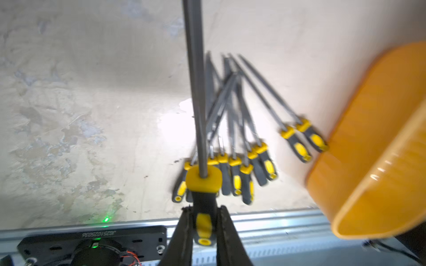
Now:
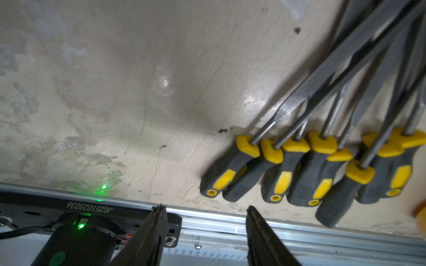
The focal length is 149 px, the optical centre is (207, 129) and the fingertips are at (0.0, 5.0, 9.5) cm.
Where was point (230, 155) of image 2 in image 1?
[183, 174]
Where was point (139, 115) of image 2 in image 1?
[131, 162]
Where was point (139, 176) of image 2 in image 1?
[133, 200]
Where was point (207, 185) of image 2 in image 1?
[174, 195]
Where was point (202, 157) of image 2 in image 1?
[169, 179]
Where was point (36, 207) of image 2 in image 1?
[59, 241]
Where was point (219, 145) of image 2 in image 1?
[177, 169]
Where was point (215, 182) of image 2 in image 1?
[178, 190]
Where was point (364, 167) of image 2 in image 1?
[247, 165]
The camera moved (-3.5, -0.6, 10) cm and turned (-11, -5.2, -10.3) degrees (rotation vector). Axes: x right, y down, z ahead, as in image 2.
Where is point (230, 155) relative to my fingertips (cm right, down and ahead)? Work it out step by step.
Same point in image 1: (183, 174)
Lens distortion: small
Corrected for the turn = (183, 174) rotated by (11, 5.2, 10.3) degrees = (193, 140)
Parallax in x = 193 − 230 = -37 px
Pixels from centre = 193 − 207 = -14 px
Depth = (focal length × move right − pixels from centre × move ahead) / parallax = (149 × (-3.5) − (-14) × 10) / (-37) = (-521.5 − (-140)) / (-37) = -381.5 / (-37) = 10.3 cm
Right of the camera = (x − centre x) × depth / focal length = (230 − 207) × 10.3 / 149 = 1.6 cm
Down from the camera = (y − centre y) × depth / focal length = (155 − 129) × 10.3 / 149 = 1.8 cm
From the fingertips = (right, down, depth) − fingertips = (1.6, 1.8, 10.3) − (0.0, 5.0, 9.5) = (1.6, -3.2, 0.8) cm
Would the fingertips close on that exact spot? no
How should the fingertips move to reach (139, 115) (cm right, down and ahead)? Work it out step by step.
Same point in image 1: (131, 162)
Lens distortion: small
Corrected for the turn = (131, 162) rotated by (11, 5.2, 10.3) degrees = (146, 120)
Parallax in x = 146 − 139 = 7 px, too small to triangulate
Estimated depth ≈ 9.5 cm
Right of the camera = (x − centre x) × depth / focal length = (139 − 207) × 9.5 / 149 = -4.3 cm
Down from the camera = (y − centre y) × depth / focal length = (115 − 129) × 9.5 / 149 = -0.9 cm
From the fingertips = (right, down, depth) − fingertips = (-4.3, -0.9, 9.5) − (0.0, 5.0, 9.5) = (-4.3, -5.9, 0.0) cm
Would the fingertips close on that exact spot? no
